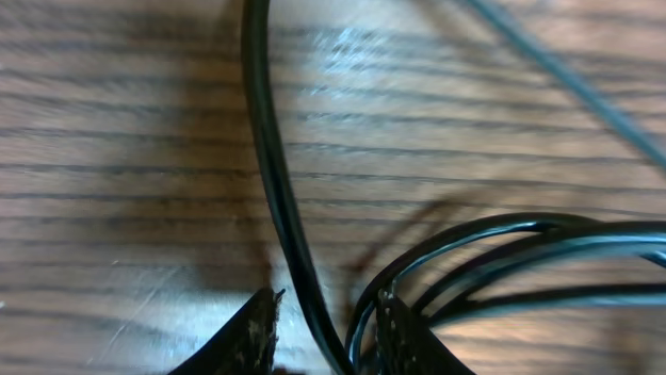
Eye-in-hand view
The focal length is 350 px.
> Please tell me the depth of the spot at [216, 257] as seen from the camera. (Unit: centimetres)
Roughly 9.6 centimetres from the viewpoint.
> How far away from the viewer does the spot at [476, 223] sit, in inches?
Somewhere near 4.2 inches.
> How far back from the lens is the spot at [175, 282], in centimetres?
Looks like 9.5 centimetres.
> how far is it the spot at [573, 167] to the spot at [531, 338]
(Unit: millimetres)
Roughly 66 millimetres.
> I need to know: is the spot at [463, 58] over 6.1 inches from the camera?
No.
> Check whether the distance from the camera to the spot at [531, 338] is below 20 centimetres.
Yes.
